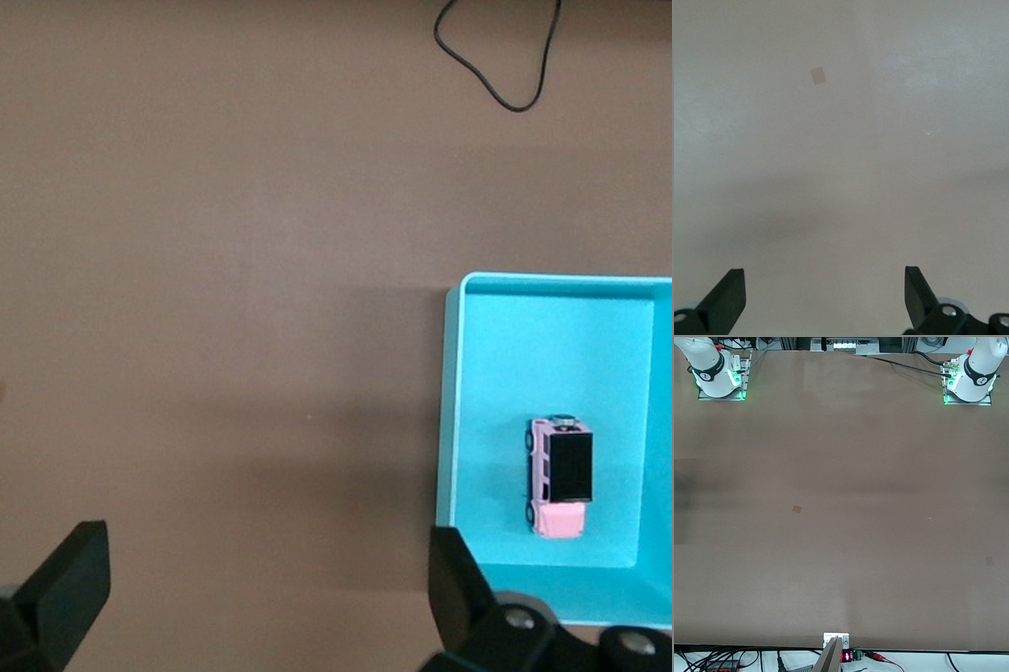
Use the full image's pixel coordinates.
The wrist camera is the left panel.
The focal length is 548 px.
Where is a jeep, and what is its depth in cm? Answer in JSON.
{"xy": [559, 477], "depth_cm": 53.6}
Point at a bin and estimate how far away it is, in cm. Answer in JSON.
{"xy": [589, 281], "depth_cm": 47.3}
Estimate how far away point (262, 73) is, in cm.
57.5
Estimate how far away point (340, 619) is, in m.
0.603
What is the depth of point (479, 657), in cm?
9.3
